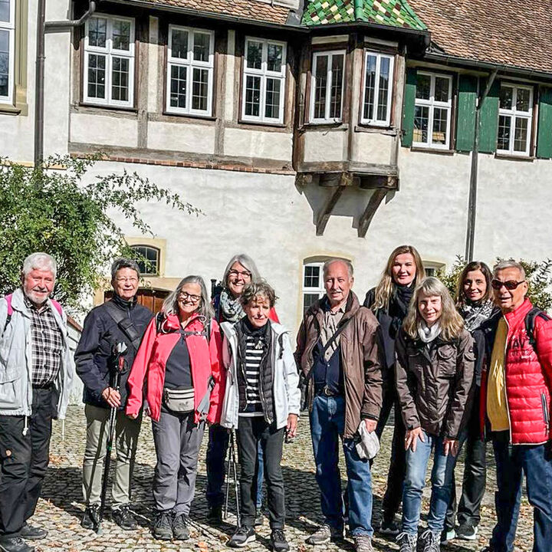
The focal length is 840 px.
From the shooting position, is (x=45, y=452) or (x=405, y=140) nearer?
(x=45, y=452)

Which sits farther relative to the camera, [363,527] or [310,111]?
[310,111]

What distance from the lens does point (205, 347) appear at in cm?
608

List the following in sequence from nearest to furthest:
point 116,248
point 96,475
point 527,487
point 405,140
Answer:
point 527,487 < point 96,475 < point 116,248 < point 405,140

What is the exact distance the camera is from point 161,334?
6.05m

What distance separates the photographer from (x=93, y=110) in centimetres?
1377

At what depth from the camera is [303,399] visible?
20.2ft

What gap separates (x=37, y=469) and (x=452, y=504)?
3029mm

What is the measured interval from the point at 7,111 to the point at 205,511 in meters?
8.59

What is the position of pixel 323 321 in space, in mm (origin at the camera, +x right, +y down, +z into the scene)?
(344, 328, 6062)

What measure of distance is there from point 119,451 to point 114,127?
8655 millimetres

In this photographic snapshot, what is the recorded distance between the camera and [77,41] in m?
13.6

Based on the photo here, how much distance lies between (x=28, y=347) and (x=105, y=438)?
1026 millimetres

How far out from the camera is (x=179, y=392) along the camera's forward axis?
6.00 metres

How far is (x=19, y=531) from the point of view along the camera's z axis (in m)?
5.86

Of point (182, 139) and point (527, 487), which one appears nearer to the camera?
point (527, 487)

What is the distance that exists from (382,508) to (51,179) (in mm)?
5898

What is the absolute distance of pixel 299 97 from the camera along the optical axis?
1511 cm

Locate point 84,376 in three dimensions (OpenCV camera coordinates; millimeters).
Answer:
(-1387, 726, 6117)

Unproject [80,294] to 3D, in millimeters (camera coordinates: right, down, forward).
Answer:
(-2571, 246, 11070)

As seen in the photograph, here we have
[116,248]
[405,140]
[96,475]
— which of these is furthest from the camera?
[405,140]

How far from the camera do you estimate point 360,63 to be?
48.2 feet

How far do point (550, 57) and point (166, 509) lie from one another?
47.1 feet
